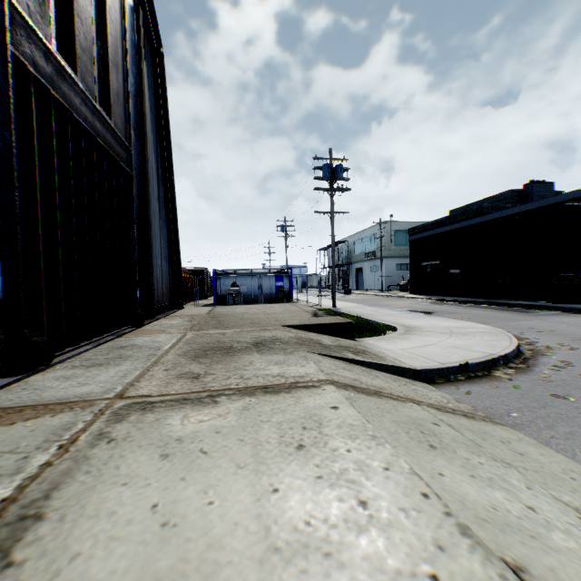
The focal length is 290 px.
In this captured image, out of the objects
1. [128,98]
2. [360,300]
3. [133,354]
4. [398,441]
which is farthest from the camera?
[360,300]

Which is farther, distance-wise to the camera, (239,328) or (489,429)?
(239,328)

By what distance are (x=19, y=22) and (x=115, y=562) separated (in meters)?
6.51

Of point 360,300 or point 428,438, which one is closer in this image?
point 428,438

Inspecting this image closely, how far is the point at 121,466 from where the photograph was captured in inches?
73.0

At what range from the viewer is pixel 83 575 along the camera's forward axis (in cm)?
115

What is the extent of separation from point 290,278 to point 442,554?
25.1 m

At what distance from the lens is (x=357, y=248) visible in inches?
2009

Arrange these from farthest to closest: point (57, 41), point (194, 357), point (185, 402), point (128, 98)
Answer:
point (128, 98) > point (57, 41) > point (194, 357) > point (185, 402)

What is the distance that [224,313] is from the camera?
1149cm

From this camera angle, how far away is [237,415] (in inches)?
99.4

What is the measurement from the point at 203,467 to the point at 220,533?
53 cm

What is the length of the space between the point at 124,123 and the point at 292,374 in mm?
8490

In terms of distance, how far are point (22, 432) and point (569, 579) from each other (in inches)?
137

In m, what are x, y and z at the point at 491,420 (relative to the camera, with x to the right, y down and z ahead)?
(2.51, 1.63, 3.63)

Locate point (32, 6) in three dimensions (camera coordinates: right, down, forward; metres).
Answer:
(-3.90, -4.29, 4.39)

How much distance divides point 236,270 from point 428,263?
1848 centimetres

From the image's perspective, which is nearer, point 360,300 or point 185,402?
point 185,402

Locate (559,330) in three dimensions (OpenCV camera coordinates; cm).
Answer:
(885, 133, 955)

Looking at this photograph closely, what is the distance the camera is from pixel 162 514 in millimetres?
1451

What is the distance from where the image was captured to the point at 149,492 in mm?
1608

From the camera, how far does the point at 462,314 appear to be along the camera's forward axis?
14.6 m

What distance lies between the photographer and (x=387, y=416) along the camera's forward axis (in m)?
2.62
